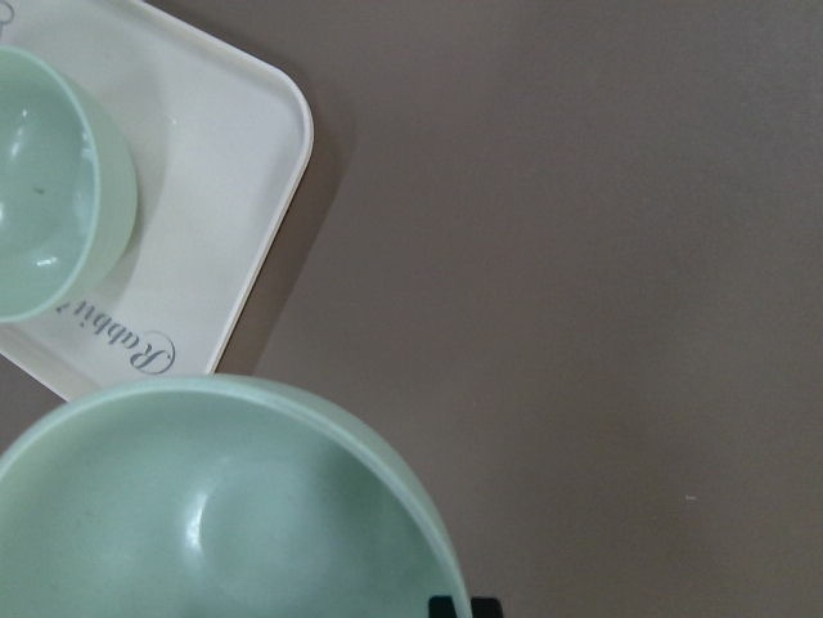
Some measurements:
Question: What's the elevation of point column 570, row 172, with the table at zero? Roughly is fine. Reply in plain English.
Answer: Relative to the table, the height of point column 570, row 172 is 0 cm.

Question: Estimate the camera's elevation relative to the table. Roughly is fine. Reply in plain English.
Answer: The lens's height over the table is 28 cm.

